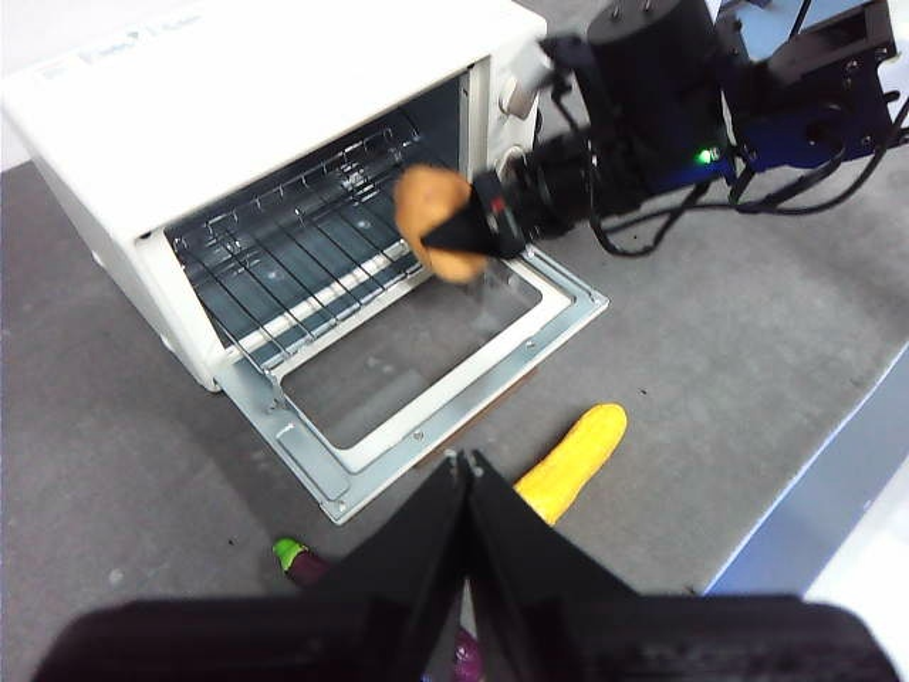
The displacement from the fingertips to the cream Toshiba oven in the end-effector frame is 6 inches to the left, 2 inches up and 13 inches forward.
